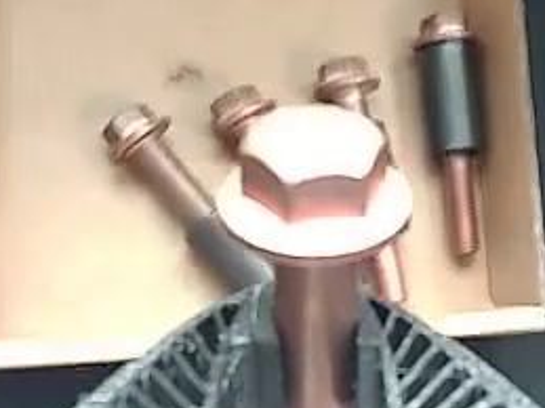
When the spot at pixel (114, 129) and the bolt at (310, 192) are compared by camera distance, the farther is the spot at pixel (114, 129).
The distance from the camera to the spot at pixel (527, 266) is 0.270 m.
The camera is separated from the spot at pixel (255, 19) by 0.311 m.
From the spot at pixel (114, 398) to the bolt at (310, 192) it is 0.031 m.
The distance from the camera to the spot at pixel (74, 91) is 0.300 m.
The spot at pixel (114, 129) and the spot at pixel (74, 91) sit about 0.022 m from each other.
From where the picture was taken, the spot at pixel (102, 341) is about 0.249 m away.
